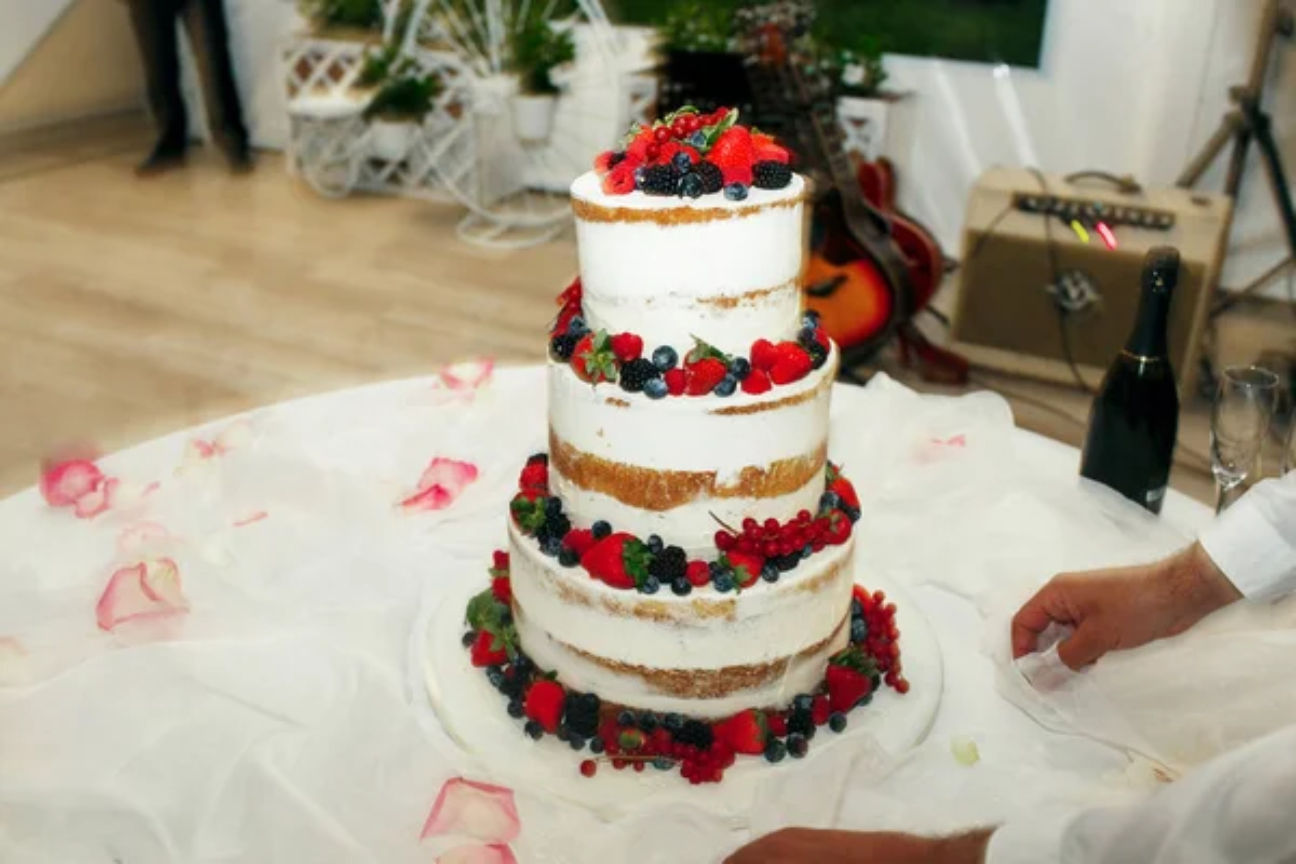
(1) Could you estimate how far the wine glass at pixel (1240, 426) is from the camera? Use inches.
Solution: 72.0 in.
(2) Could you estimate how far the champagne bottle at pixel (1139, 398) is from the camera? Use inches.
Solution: 77.0 in.
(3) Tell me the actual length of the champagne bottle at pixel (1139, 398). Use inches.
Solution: 10.8 in.
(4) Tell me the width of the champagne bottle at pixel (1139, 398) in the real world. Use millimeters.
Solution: 89 mm.
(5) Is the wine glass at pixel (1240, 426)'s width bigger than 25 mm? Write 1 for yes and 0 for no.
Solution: 1
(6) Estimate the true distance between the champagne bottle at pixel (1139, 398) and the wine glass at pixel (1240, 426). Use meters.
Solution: 0.148 m.
